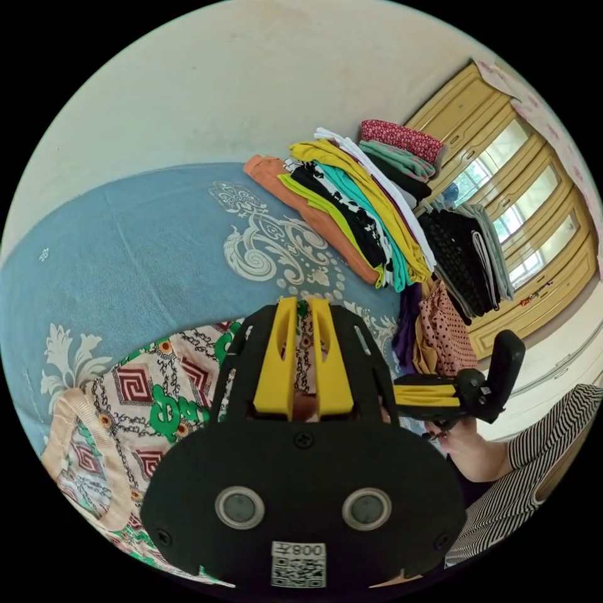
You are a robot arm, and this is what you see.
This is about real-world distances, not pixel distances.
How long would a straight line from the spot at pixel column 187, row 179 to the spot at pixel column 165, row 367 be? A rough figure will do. About 0.37 m.
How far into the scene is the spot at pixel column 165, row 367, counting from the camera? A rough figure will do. About 0.14 m.
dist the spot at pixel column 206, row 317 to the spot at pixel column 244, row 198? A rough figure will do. About 0.28 m.
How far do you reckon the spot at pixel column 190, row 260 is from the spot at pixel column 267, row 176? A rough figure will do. About 0.29 m.
